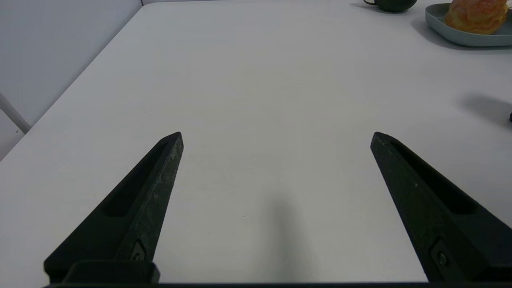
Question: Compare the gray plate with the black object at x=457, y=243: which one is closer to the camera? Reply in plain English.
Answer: I'd say the black object.

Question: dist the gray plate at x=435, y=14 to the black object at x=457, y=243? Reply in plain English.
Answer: Somewhere around 492 millimetres.

